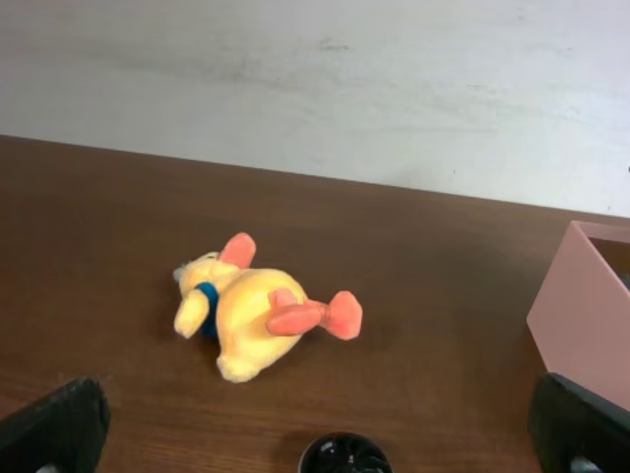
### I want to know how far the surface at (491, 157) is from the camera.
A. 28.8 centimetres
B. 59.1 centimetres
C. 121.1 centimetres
B.

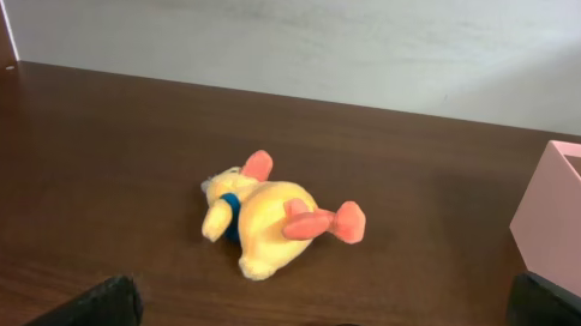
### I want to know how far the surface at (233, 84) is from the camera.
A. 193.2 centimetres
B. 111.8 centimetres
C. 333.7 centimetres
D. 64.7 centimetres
D.

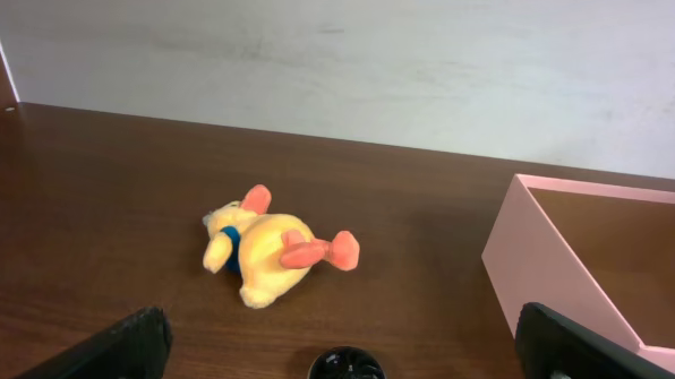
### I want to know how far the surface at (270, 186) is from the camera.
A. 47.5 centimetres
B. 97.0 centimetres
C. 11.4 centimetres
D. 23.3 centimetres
A.

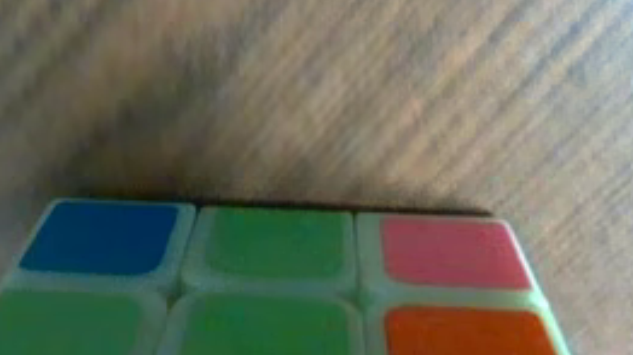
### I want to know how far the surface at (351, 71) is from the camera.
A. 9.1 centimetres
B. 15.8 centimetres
A.

